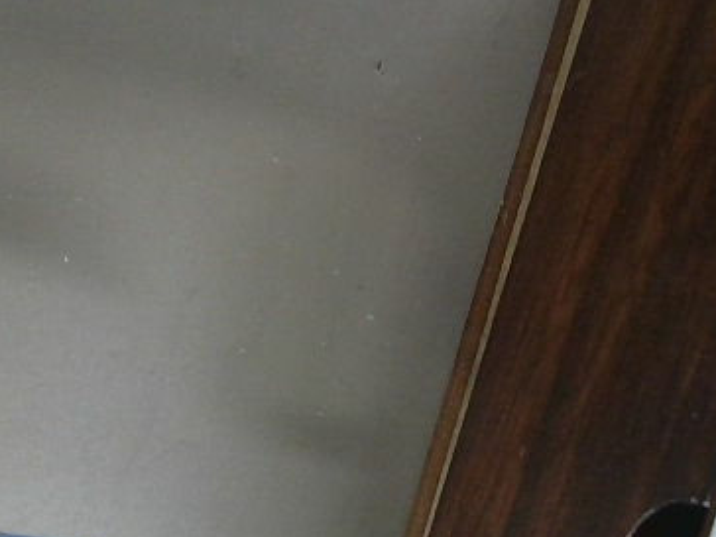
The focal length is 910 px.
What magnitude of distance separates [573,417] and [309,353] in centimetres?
8.1

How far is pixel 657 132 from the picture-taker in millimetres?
216

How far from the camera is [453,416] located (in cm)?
27.0

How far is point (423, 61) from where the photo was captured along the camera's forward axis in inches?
10.37

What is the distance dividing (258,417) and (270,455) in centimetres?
1.2

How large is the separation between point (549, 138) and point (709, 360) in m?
0.098

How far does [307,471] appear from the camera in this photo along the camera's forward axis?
0.875ft

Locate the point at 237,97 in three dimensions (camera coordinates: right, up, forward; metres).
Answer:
(-0.032, 0.045, 0.246)

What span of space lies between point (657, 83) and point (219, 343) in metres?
0.133

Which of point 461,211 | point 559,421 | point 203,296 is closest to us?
point 559,421

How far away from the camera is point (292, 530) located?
0.878ft

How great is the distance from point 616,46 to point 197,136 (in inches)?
4.47

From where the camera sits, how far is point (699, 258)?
0.628ft

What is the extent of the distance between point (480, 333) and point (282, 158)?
0.251 ft

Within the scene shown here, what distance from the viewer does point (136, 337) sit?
0.805 ft

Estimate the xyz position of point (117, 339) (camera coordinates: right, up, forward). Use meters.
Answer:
(-0.063, -0.019, 0.244)

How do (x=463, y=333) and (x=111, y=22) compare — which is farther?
(x=463, y=333)

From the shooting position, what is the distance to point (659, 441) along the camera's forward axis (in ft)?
0.620

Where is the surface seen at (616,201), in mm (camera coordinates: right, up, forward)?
(64, 17, 224)

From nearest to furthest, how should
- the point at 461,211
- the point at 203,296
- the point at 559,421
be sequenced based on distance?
the point at 559,421
the point at 203,296
the point at 461,211

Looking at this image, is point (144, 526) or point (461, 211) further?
point (461, 211)

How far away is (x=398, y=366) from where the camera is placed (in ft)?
0.895

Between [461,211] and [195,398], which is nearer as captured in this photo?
[195,398]
